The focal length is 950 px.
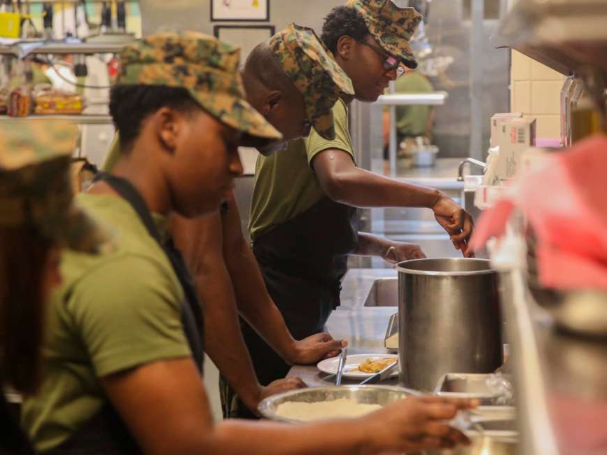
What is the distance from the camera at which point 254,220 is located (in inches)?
130

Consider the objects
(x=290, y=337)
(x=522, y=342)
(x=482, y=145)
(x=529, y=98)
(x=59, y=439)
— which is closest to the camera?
(x=522, y=342)

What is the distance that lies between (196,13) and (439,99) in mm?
1753

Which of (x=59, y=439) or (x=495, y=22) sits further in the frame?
(x=495, y=22)

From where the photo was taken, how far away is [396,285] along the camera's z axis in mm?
4120

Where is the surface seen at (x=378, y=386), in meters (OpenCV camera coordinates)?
(0.17, 0.36, 2.16)

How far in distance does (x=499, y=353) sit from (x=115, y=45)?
4.27 metres

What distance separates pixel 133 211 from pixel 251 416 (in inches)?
48.6

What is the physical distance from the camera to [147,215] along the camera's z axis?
161 cm

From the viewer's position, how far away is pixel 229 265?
277cm

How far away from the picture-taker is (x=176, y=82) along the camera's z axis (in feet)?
5.29

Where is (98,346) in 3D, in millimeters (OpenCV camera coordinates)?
(-307, 178, 1429)

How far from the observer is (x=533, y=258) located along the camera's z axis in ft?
4.53

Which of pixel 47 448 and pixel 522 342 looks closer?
pixel 522 342

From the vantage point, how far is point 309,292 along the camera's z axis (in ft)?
10.6

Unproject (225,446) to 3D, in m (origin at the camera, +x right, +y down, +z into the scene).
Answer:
(-0.12, 0.33, 1.45)

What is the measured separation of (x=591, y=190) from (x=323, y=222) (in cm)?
220

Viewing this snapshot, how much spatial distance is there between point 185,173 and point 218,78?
175 mm

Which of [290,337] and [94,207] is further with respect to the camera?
[290,337]

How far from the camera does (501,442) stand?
5.49 ft

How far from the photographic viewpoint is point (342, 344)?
2.76 metres

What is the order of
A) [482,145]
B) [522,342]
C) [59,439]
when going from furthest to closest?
1. [482,145]
2. [59,439]
3. [522,342]

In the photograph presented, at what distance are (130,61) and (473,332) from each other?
1005 millimetres
